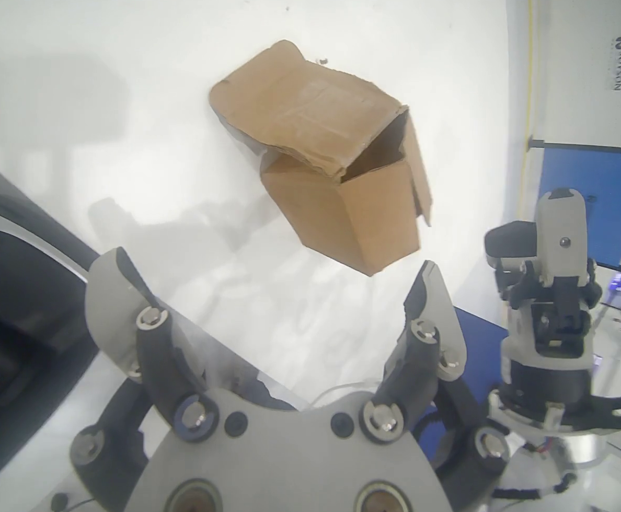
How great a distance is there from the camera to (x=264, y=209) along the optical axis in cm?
20.0

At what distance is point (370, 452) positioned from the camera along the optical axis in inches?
2.20

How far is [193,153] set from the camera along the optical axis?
154mm

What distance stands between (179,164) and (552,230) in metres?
0.222

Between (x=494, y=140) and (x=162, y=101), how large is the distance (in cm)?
53.5

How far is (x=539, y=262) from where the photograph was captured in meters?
0.151

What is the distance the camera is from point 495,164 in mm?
487

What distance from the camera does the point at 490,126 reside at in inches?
16.69

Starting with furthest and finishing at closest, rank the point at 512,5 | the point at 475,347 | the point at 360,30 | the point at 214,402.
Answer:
the point at 512,5 > the point at 475,347 > the point at 360,30 > the point at 214,402

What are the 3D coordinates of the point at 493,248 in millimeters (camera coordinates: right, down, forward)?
(176, -7, 246)

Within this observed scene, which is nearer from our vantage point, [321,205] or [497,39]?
[321,205]

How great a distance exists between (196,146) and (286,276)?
0.134m

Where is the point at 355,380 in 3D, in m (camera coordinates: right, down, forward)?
(0.072, 0.198, 0.405)

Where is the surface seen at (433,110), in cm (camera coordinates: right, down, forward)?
(15.0, -17.7, 30.4)

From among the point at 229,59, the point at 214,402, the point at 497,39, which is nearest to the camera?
the point at 214,402

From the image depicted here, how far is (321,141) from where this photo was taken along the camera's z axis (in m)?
0.124

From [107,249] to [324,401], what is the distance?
34.3 cm

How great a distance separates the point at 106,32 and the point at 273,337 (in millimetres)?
253

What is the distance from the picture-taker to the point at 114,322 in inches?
3.07

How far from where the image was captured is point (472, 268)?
1.907ft

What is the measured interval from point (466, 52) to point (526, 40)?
8.855 ft
